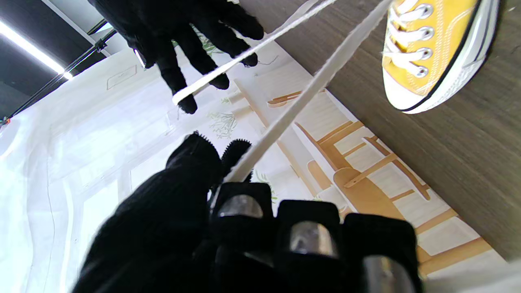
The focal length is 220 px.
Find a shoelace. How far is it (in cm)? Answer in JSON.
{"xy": [399, 37], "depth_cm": 18.4}
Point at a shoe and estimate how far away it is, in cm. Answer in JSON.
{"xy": [440, 29], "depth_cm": 15.7}
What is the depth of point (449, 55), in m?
0.165
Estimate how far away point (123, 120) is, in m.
0.636
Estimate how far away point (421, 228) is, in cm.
31.2
